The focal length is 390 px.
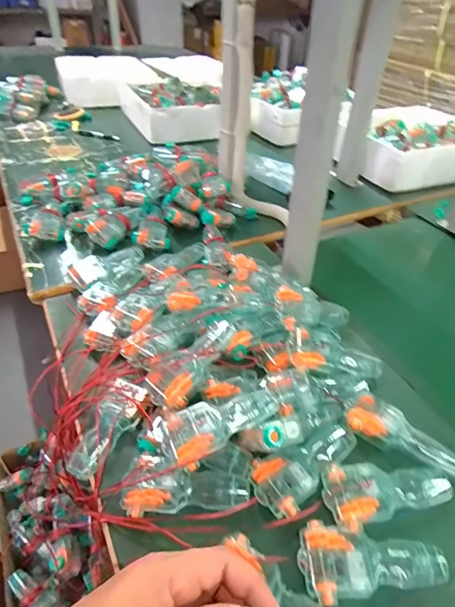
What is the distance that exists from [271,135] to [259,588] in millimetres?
1220

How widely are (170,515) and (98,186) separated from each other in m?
0.687

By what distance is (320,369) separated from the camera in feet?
1.614

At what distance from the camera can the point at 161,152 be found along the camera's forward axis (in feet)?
2.972

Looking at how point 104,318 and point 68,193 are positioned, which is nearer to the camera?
point 104,318

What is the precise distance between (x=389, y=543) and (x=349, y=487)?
0.056m

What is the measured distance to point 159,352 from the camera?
473 mm

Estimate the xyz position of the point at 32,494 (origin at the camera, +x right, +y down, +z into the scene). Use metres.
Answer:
(-0.421, 0.412, 0.851)

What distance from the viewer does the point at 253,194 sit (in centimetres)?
96.3

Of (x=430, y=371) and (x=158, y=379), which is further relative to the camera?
(x=430, y=371)

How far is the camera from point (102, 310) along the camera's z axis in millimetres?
574

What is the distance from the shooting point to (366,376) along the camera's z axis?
0.512 meters

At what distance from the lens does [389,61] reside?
164.7cm

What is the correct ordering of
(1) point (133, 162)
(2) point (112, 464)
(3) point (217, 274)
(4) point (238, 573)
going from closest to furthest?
(4) point (238, 573), (2) point (112, 464), (3) point (217, 274), (1) point (133, 162)

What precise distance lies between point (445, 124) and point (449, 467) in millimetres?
1006

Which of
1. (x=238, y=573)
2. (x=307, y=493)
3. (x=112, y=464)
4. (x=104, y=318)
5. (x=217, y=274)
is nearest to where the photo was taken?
(x=238, y=573)

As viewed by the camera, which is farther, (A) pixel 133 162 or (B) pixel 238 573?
(A) pixel 133 162

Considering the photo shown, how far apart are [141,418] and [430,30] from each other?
1.887 metres

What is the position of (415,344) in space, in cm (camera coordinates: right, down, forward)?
(43.5, 9.4, 91.3)

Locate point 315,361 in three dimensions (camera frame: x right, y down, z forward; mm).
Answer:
(111, 73, 495)

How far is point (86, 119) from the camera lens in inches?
51.17

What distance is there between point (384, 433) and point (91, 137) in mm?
1102

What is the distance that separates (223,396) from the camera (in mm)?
453
